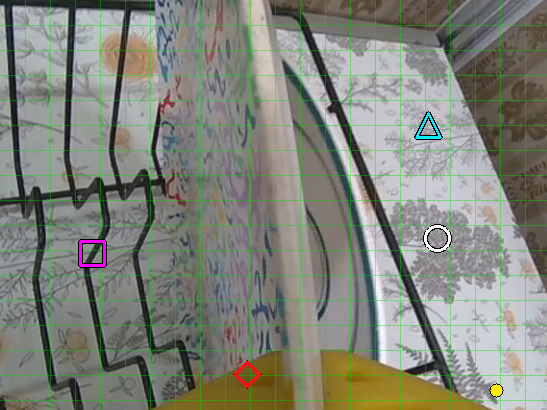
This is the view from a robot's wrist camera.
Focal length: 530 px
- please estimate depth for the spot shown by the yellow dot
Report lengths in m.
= 0.402
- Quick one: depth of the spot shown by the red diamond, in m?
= 0.083
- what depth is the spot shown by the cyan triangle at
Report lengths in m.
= 0.490
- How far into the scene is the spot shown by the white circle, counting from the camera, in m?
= 0.438
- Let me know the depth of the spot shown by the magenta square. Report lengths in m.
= 0.304
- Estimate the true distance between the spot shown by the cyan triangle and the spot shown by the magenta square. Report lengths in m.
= 0.328
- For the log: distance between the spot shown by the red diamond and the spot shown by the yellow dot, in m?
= 0.383
